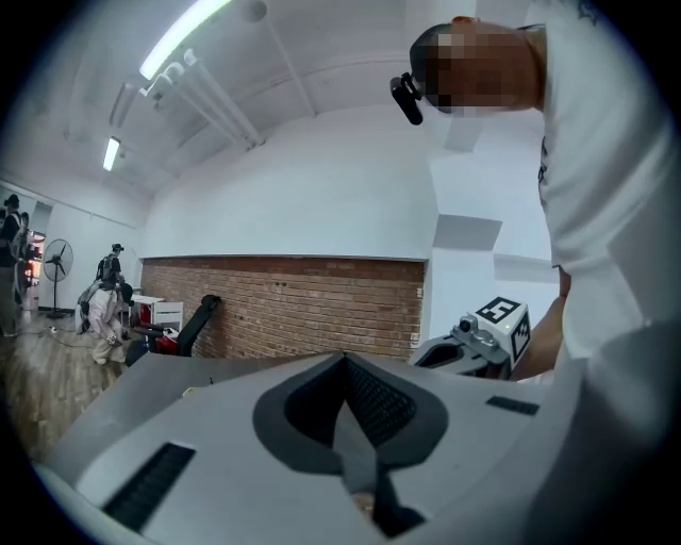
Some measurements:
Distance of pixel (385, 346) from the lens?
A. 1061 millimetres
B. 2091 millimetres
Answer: A
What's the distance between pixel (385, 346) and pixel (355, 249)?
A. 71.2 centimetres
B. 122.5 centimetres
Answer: A
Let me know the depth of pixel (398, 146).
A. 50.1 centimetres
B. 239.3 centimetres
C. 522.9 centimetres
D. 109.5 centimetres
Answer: D
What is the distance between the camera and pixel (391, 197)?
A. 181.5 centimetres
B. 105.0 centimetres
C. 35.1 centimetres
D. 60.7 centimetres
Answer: B
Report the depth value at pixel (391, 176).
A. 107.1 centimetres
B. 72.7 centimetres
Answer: A
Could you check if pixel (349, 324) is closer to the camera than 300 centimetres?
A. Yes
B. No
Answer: A
